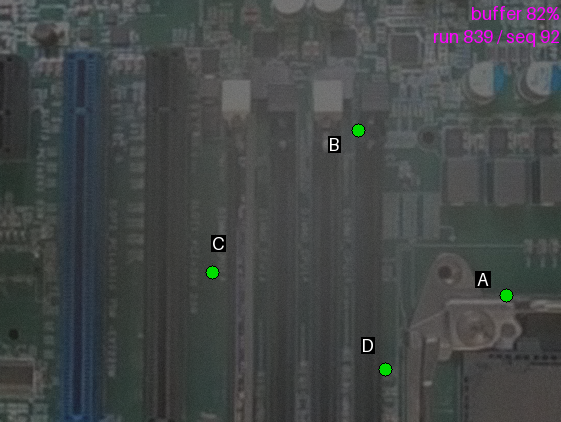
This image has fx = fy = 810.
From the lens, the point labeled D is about 19.9 cm away.
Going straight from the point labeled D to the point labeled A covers 3.3 cm.
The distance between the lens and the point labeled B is 19.5 cm.
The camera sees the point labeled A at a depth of 19.9 cm.
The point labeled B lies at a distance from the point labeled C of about 4.9 cm.
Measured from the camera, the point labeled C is 20.0 cm away.
